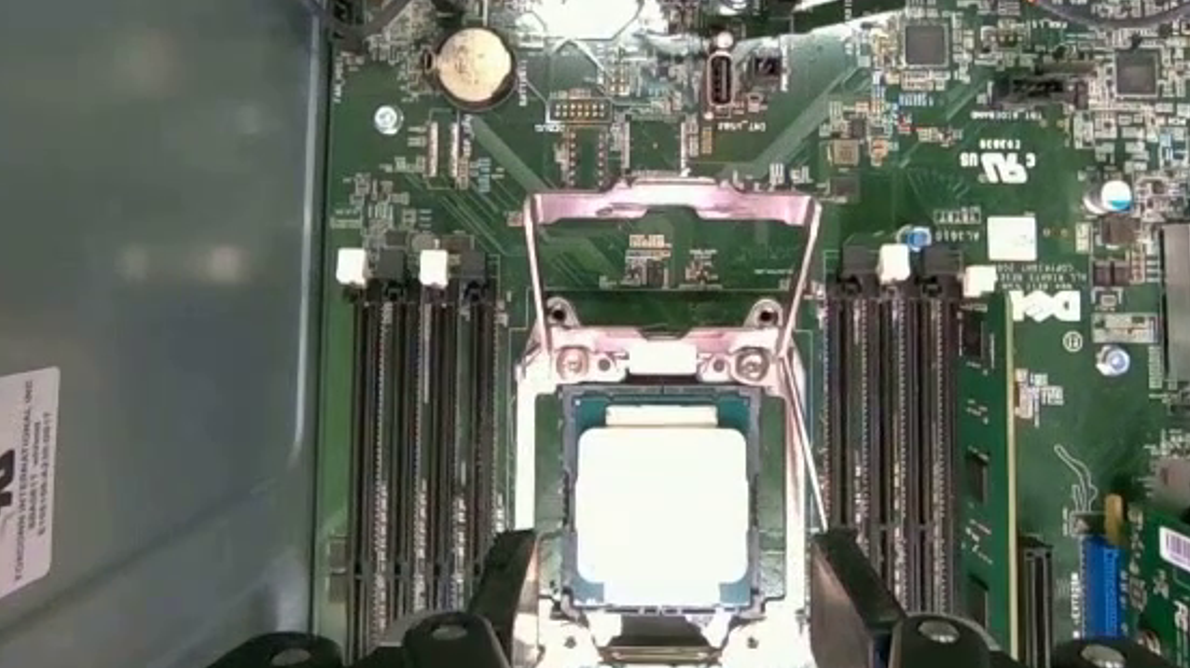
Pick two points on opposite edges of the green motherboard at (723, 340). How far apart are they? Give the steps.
Actual size ≈ 22.9 cm
Edge pixels: (323, 335), (1186, 347)
Size in pixels = √((1186 - 323)² + (347 - 335)²) = 863 px
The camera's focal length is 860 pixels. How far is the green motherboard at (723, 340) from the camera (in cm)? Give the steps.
Distance = focal length · actual size / size in pixels = 860 · 22.9 / 863 = 22.8 cm
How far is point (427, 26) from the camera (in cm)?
23.5
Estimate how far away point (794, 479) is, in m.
0.224
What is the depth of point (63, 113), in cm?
12.7
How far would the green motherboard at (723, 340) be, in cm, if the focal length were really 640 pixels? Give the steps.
Distance = focal length · actual size / size in pixels = 640 · 22.9 / 863 = 17.0 cm
